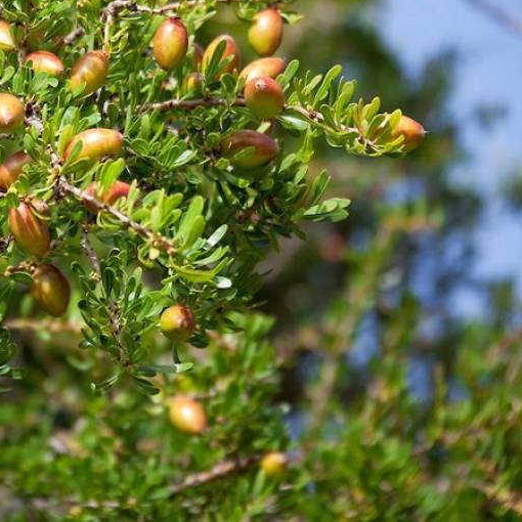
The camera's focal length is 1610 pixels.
Measured from the camera, the point at x=240, y=161 is 0.87 m away.
The Euclidean distance from the point at x=157, y=302 to the argan fruit @ x=94, y=144 measures 0.09 m.
Looking through the camera, the argan fruit @ x=94, y=144 is about 0.82 m away.
The vector from the point at x=297, y=209 to the point at x=210, y=77 has a length of 0.09 m.
The camera depth at the point at x=157, y=302 is 0.83 m.
The distance between the lens and the point at x=210, y=77 is 0.89 m.
